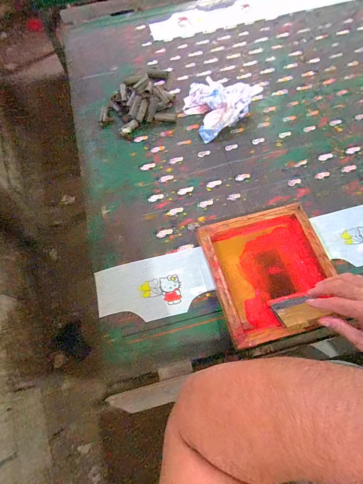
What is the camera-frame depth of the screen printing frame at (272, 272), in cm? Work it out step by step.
Edge pixels: (253, 213), (293, 334)
Real size across the view ≈ 26.7 cm
Size in the image = √((293 - 253)² + (334 - 213)²) = 127 px
Focal length ≈ 260 px
Depth = focal length · real size / size in the image = 260 · 26.7 / 127 = 54.7 cm
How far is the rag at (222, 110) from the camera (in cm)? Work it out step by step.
Edge pixels: (199, 132), (262, 87)
Real size across the view ≈ 22.3 cm
Size in the image = √((262 - 199)² + (132 - 87)²) = 77 px
Depth = focal length · real size / size in the image = 260 · 22.3 / 77 = 75.3 cm
